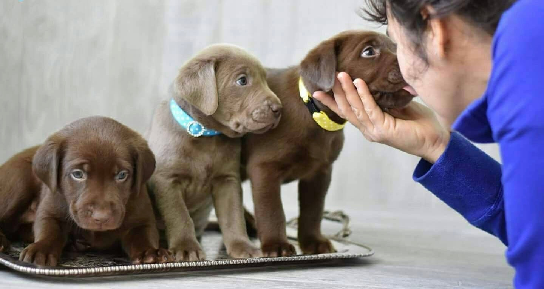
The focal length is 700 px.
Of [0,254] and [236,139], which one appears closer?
[0,254]

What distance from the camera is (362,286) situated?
6.88ft

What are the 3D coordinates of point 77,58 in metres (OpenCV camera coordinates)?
(-1.39, -0.61, 4.95)

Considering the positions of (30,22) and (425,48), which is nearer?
(425,48)

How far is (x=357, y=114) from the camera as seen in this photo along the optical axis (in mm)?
2193

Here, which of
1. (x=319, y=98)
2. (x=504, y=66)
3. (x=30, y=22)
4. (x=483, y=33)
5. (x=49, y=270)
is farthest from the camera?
(x=30, y=22)

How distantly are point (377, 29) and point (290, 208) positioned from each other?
1.35 metres

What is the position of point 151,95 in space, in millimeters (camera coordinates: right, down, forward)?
(-889, -364, 5133)

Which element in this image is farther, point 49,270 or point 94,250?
point 94,250

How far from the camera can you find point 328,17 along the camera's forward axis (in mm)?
5078

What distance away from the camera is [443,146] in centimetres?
208

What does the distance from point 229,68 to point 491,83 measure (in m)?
1.33

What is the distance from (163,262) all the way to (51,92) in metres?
3.23

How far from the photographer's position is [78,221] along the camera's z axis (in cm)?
205

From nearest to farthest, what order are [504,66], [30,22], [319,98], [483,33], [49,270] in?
[504,66] → [483,33] → [49,270] → [319,98] → [30,22]

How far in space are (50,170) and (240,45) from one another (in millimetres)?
3189

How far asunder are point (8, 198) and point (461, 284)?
1533 mm

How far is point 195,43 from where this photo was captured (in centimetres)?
516

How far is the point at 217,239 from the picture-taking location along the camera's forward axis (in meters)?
2.80

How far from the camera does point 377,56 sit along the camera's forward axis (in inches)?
91.3

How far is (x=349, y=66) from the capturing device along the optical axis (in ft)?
7.68

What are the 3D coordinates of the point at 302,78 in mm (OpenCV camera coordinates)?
(104, -225, 2367)

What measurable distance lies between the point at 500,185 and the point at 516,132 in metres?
0.84
